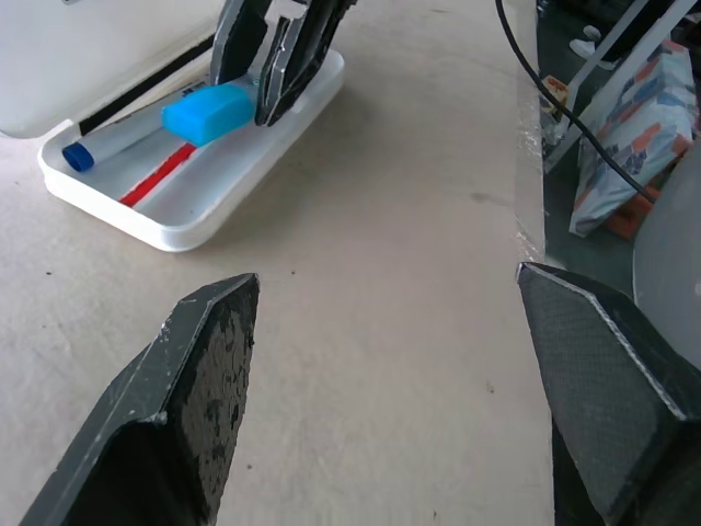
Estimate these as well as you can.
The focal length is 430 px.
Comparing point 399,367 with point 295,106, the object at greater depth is point 295,106.
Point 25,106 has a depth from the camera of 0.188 m.
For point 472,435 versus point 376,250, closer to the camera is point 472,435.
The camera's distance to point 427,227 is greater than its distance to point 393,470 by 0.084 m.
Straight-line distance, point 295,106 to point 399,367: 0.166 m.
